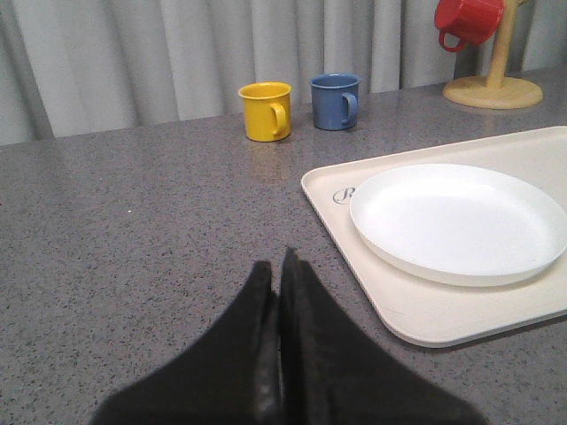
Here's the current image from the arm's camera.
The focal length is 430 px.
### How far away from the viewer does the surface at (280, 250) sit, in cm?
40 cm.

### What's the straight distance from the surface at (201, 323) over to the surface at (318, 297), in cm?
My estimate is 25 cm.

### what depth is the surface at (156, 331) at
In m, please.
Close to 0.32 m.

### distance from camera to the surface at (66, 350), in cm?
It's roughly 31 cm from the lens.

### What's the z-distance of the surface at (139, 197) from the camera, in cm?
51 cm.

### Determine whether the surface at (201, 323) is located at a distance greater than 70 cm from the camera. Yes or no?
No.

